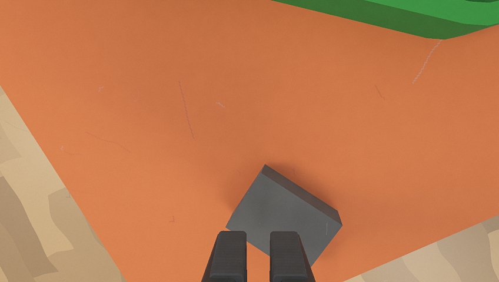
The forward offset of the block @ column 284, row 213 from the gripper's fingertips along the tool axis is 2.7 cm.
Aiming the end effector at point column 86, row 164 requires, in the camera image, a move up.
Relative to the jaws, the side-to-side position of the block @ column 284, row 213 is 1.3 cm to the right.
